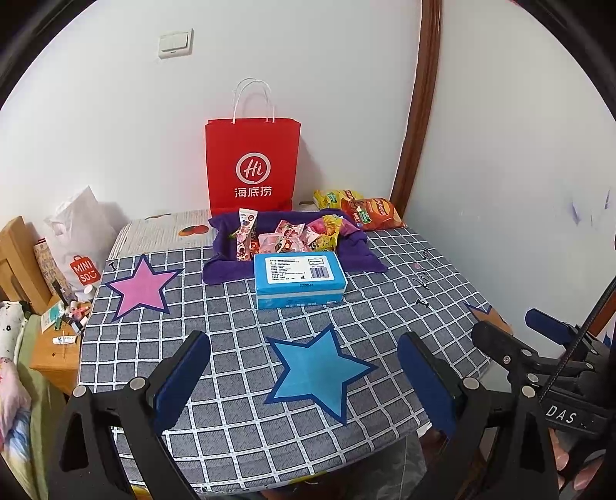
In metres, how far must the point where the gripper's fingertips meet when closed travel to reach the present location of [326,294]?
0.288

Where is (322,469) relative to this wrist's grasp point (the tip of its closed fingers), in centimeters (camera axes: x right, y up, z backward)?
(2.3, -21.0, -7.8)

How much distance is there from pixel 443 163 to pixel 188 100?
2.665ft

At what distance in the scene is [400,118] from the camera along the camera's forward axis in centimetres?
67.9

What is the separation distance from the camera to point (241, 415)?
25.7cm

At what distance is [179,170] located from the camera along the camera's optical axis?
56.5 cm

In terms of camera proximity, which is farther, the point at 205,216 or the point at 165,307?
the point at 205,216

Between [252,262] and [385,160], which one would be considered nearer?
[252,262]

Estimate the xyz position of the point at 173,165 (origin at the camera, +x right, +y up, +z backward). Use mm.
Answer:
(-366, 284, -547)

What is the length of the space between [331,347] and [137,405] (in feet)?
1.085

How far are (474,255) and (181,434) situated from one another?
2.793ft

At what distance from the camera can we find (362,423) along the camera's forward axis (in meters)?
0.262

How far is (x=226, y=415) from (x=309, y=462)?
0.401 ft

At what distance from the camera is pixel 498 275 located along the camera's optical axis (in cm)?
53.8

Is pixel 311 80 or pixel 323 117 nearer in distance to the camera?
pixel 311 80

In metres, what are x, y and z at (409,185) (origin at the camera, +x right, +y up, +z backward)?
(0.413, 0.322, -0.826)

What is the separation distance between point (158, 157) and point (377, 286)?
65.5 centimetres

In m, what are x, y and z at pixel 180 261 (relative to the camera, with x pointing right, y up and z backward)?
(-0.271, 0.012, -0.471)

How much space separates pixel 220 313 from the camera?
0.387 meters

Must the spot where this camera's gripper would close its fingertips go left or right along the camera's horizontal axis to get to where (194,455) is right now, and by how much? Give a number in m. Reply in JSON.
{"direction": "left", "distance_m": 0.137}

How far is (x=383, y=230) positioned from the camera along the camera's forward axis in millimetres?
674

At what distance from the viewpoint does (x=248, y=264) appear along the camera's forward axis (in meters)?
0.449

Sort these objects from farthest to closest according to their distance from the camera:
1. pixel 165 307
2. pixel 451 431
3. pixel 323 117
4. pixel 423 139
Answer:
1. pixel 423 139
2. pixel 323 117
3. pixel 165 307
4. pixel 451 431

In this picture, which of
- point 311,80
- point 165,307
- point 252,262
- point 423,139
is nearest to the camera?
point 165,307

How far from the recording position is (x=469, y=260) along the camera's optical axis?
2.112ft

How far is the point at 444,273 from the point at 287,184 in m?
0.477

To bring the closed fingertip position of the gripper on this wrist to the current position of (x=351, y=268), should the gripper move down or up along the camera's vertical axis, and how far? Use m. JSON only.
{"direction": "up", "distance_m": 0.033}
